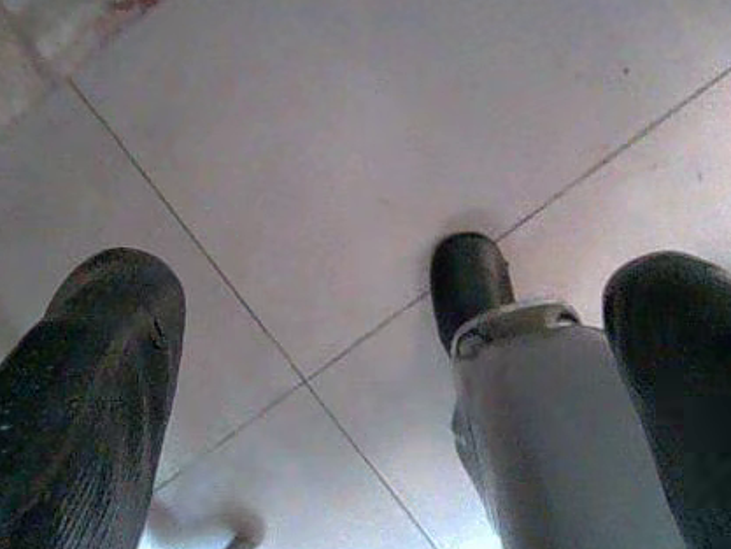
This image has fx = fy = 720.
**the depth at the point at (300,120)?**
24.2 inches

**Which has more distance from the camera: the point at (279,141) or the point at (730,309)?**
the point at (279,141)

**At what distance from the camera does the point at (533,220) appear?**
24.2 inches

